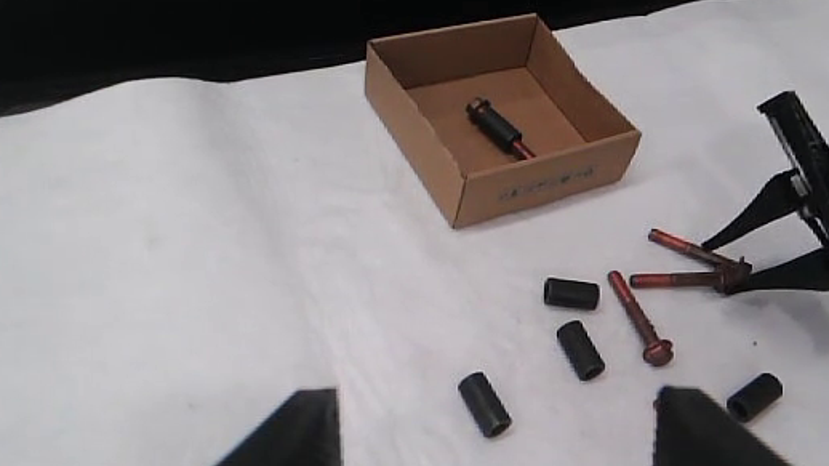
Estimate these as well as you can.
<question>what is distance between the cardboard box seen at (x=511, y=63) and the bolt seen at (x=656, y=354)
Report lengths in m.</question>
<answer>0.277 m</answer>
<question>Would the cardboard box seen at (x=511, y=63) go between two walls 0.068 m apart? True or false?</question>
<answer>false</answer>
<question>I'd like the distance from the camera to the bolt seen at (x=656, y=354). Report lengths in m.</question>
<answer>0.481 m</answer>
